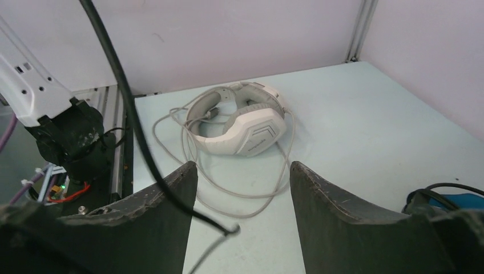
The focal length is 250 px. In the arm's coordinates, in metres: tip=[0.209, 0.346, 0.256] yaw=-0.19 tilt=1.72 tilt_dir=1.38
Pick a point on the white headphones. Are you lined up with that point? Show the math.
White headphones: at (254, 128)
Going straight down, the gripper lands: below the image
Error right in the image ≈ 0.018 m
Error up in the image ≈ 0.228 m
Image right, in the arm's axes = (cos(yaw), sin(yaw)) = (cos(-0.19), sin(-0.19)) = (0.982, -0.189)
Image up, in the arm's axes = (-sin(yaw), cos(yaw)) = (0.189, 0.982)
Move = error right × image right + error up × image up = 0.018 × (0.982, -0.189) + 0.228 × (0.189, 0.982) = (0.061, 0.220) m
Goal = tip + move = (0.209, 0.346) + (0.061, 0.220) = (0.270, 0.566) m
Length of the move = √(0.061² + 0.220²) = 0.228 m
Lined up (within 0.02 m)? 0.228 ≥ 0.02, so no
